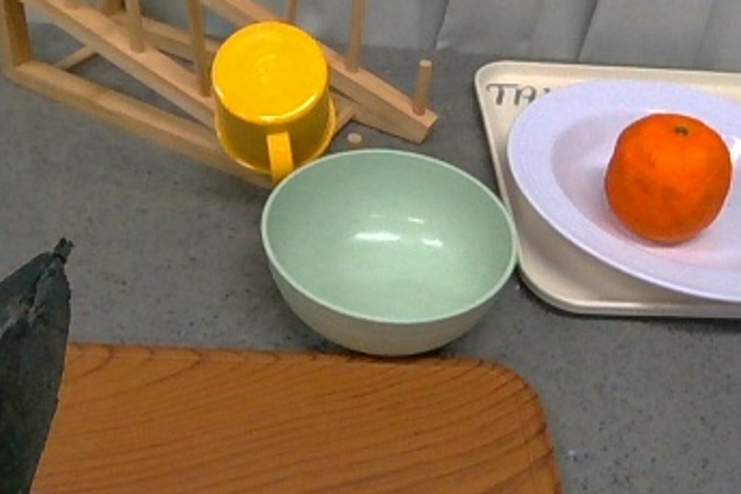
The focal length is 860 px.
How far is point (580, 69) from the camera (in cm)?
73.0
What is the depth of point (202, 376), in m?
0.430
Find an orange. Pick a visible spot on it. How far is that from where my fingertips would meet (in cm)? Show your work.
Where the fingertips would meet: pixel (425, 286), depth ≈ 10.2 cm
Orange: pixel (666, 183), depth ≈ 50.5 cm
Ahead = object depth - fingertip depth = 50.5 - 10.2 = 40.3 cm
Right of the fingertips ≈ 18.4 cm
Down from the fingertips ≈ 1.3 cm
Straight-line distance = √(ahead² + right² + down²) = √(40.3² + 18.4² + 1.3²) = 44.3 cm
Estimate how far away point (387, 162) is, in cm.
52.0
